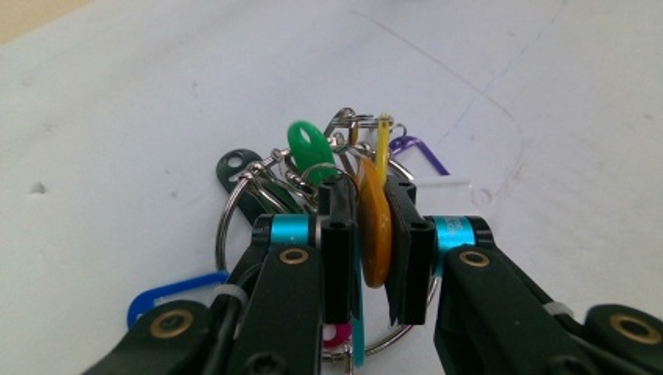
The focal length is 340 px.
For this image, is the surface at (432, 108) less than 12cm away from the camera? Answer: no
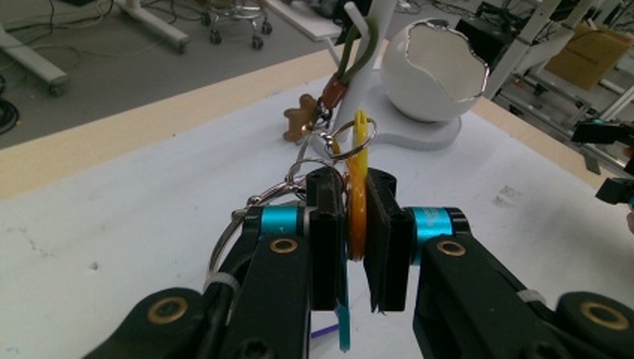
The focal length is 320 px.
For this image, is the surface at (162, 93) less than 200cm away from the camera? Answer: yes
